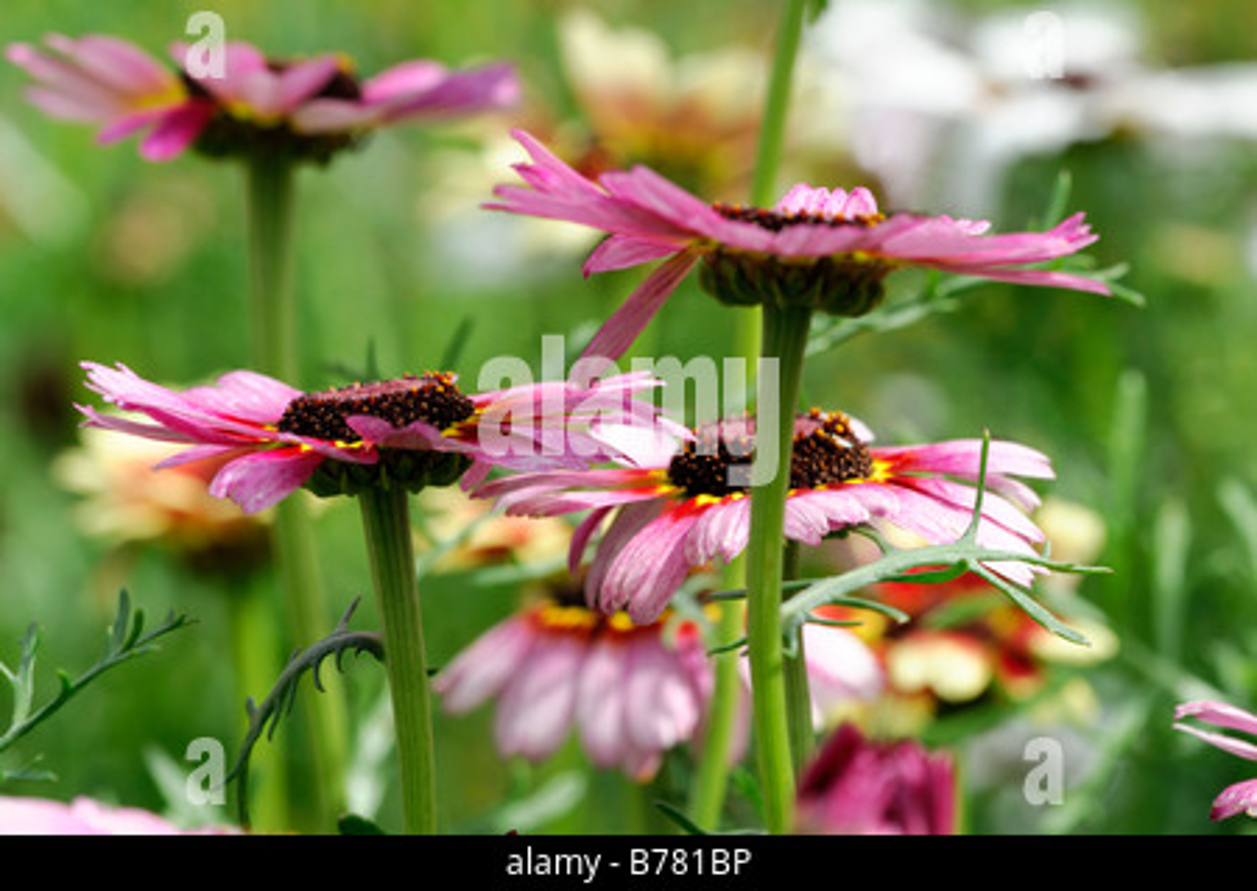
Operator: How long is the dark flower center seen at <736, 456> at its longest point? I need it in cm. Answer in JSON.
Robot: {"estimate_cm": 2.1}
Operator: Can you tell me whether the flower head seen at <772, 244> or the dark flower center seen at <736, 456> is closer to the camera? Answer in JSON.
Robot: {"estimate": "flower head"}
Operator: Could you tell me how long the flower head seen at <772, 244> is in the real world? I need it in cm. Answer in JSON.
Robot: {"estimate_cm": 5.6}
